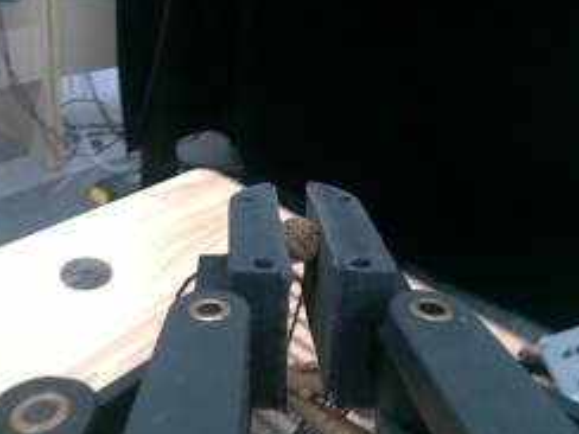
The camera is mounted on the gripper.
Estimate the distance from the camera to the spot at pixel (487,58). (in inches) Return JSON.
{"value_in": 45.0}

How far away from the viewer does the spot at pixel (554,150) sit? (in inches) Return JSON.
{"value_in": 44.0}

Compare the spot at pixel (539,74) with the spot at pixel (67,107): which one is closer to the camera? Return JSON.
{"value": "spot at pixel (539,74)"}

